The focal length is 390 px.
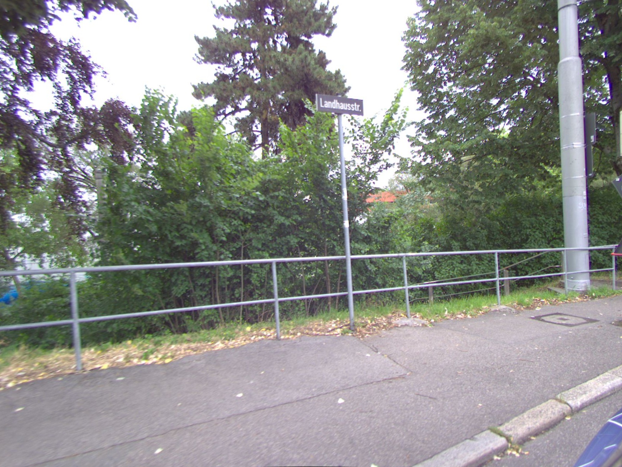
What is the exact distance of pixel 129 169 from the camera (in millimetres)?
6490

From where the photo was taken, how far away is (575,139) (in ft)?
25.2

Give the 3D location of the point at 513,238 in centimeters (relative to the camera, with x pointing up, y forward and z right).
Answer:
(-14, 1186, 621)

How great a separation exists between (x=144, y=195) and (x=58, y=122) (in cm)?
523

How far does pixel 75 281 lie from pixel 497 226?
11.6 m

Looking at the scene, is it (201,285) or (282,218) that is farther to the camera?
(201,285)

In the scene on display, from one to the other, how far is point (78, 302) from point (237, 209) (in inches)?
150

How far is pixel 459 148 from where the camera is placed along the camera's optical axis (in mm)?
10362

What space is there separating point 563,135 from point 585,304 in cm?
336

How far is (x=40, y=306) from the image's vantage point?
7035 millimetres

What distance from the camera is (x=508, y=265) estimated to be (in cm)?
1157

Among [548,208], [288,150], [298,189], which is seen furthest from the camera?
[548,208]

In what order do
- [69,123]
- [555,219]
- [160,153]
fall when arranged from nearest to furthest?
1. [160,153]
2. [69,123]
3. [555,219]

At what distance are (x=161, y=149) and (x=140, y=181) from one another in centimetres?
131

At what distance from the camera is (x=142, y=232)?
571 cm

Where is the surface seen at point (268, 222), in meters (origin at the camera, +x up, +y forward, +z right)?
(0.19, 6.43, -0.71)

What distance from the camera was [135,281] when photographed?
5.32 meters

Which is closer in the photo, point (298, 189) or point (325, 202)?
point (325, 202)

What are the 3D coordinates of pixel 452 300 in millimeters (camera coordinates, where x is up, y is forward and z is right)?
(-1944, 11703, 4290)

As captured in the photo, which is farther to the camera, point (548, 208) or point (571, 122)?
point (548, 208)

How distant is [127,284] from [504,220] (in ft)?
36.2

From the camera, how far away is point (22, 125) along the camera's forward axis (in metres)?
8.34

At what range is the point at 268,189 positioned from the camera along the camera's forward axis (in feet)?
22.9
